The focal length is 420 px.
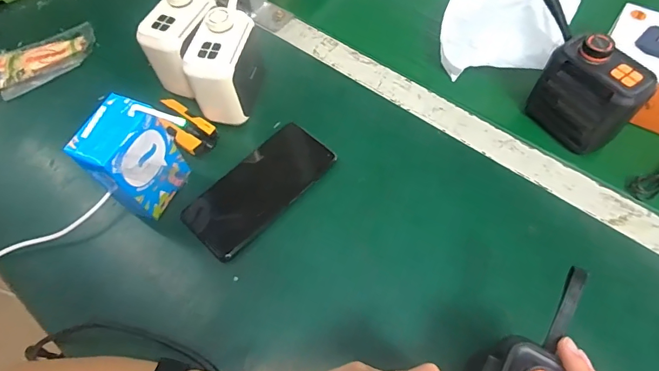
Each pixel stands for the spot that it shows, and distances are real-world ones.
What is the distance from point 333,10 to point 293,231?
1.216 ft

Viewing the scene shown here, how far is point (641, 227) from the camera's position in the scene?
0.392 meters

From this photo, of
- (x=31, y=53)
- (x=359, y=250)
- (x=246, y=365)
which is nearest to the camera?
(x=246, y=365)

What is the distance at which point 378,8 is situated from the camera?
624 millimetres

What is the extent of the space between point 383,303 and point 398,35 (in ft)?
1.314

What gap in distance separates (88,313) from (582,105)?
49.7 cm

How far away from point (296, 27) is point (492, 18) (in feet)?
0.789

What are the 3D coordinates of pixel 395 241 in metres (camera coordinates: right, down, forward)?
(0.063, 0.053, 0.394)

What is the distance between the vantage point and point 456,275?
14.79 inches

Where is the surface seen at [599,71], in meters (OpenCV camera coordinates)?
(0.244, -0.103, 0.375)

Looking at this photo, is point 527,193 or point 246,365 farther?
point 527,193

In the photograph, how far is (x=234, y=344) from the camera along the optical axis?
0.358m

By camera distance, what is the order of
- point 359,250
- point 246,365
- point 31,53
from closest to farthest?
point 246,365 → point 359,250 → point 31,53

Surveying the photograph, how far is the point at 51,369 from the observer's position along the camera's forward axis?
0.308 m

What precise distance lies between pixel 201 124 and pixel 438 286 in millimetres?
295

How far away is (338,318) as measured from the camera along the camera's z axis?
36.4 cm

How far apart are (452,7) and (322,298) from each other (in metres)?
0.372

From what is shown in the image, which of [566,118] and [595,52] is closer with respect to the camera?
[595,52]

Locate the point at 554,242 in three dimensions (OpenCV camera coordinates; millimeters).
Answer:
(206, 52, 381)

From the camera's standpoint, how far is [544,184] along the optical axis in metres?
0.416

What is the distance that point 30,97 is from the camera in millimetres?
518

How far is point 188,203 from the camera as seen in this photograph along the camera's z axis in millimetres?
426
